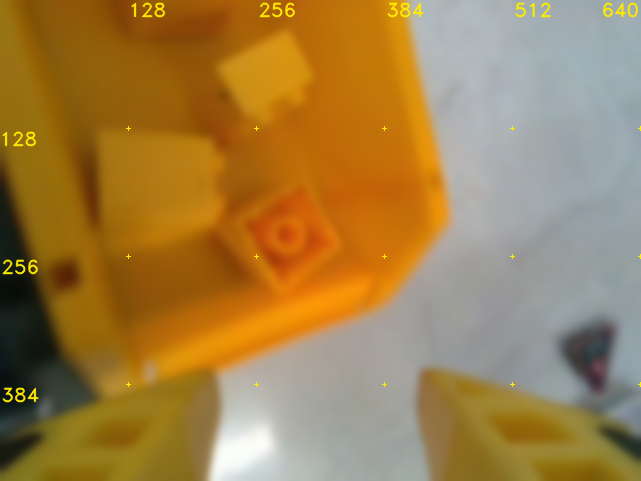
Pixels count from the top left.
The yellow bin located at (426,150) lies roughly 8.7 cm from the fingertips.
